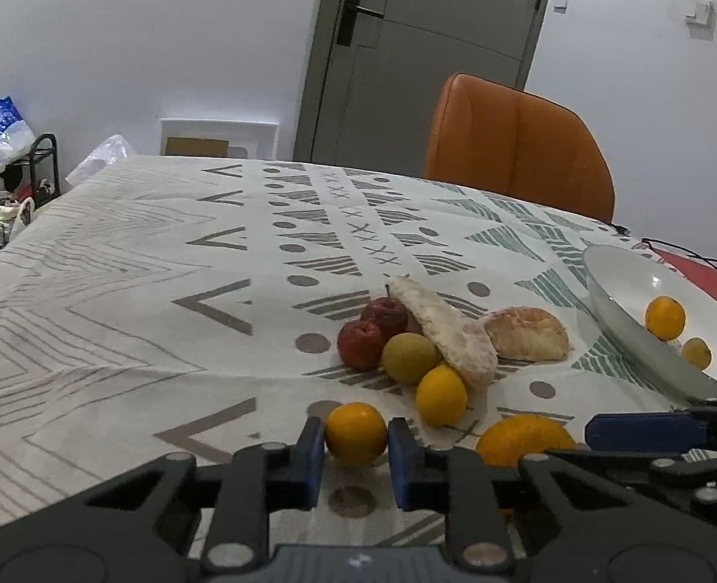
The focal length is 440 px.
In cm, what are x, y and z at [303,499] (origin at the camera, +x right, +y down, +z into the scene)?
(-1.3, 4.9, 9.5)

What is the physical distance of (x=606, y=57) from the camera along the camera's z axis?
3.747ft

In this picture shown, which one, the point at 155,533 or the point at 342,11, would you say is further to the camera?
the point at 342,11

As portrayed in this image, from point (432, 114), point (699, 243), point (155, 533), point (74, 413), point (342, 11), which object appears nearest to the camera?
point (155, 533)

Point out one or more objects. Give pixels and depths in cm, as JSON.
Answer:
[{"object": "patterned tablecloth", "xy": [100, 297], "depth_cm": 21.4}, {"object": "small orange", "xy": [355, 433], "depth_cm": 14.2}]

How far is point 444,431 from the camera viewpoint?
0.190m

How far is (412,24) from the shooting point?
1.440 meters

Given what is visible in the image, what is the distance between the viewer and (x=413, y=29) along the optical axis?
144.9 cm

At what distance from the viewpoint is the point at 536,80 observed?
1.545 metres

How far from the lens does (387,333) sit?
222 millimetres

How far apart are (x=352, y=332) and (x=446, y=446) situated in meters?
0.070

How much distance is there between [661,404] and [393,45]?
5.281 ft

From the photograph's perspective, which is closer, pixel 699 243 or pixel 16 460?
pixel 16 460

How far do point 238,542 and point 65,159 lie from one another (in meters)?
1.903

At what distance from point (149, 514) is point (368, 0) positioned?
1728 millimetres

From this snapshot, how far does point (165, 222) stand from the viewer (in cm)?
31.0

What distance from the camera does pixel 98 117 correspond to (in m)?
1.386

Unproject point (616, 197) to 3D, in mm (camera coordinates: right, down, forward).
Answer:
(800, -308, 1160)
